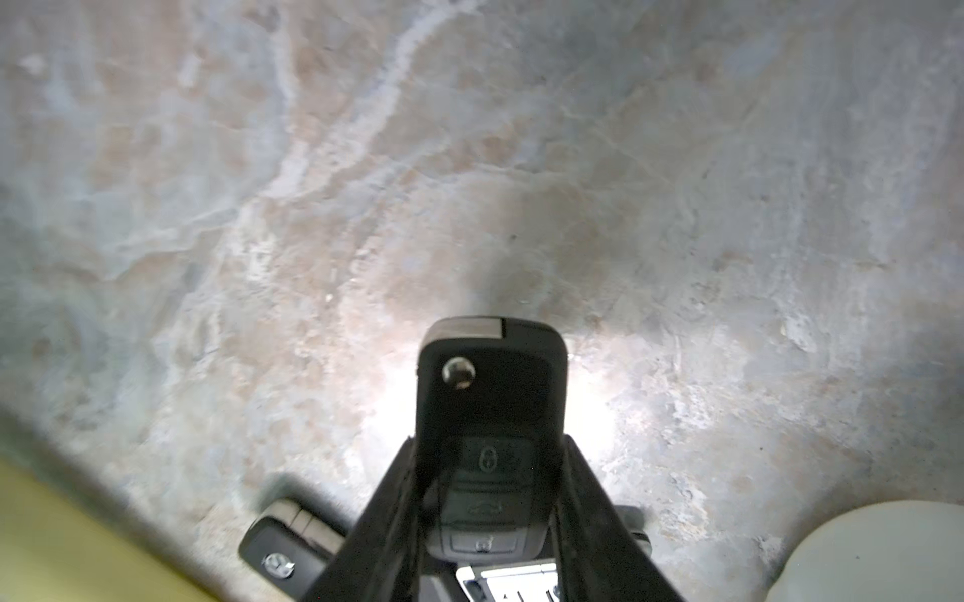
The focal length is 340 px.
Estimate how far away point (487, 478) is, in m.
0.08
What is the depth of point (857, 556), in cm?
11.8
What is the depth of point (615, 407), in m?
0.13
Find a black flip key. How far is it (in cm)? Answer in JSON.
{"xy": [490, 410], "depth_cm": 8.1}
